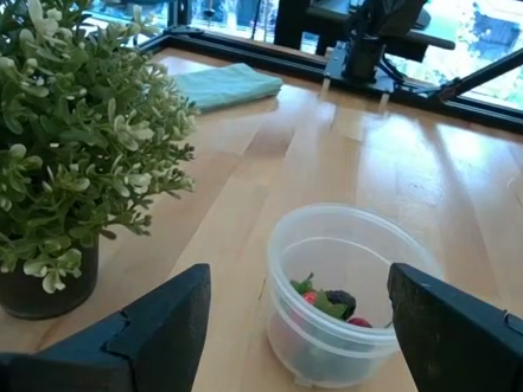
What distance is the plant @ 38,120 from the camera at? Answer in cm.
approx. 15.4 cm
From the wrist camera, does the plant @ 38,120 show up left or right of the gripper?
left
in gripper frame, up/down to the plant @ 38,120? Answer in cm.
4.0 cm up
